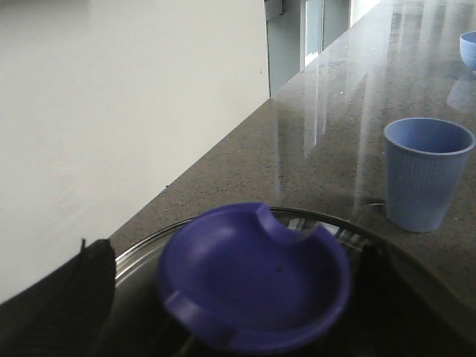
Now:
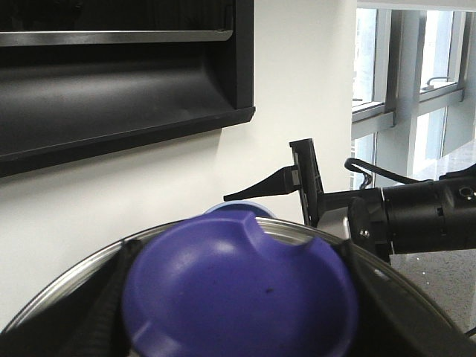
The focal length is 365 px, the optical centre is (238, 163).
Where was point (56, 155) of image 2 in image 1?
out of view
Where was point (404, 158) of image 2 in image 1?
[297, 51]
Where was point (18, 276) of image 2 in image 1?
out of view
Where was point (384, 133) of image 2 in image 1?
[274, 22]
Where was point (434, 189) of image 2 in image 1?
moved
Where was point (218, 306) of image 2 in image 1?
moved
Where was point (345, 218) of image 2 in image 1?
out of view
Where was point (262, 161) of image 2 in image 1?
[164, 25]
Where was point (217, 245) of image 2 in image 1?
moved
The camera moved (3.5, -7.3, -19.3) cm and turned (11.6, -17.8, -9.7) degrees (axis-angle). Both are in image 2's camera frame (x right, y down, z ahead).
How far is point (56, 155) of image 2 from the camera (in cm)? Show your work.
Same point in image 1: out of view, so can't triangulate
Depth: about 37.0 cm
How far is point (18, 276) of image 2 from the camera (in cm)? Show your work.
Same point in image 1: out of view, so can't triangulate
Depth: about 43.4 cm
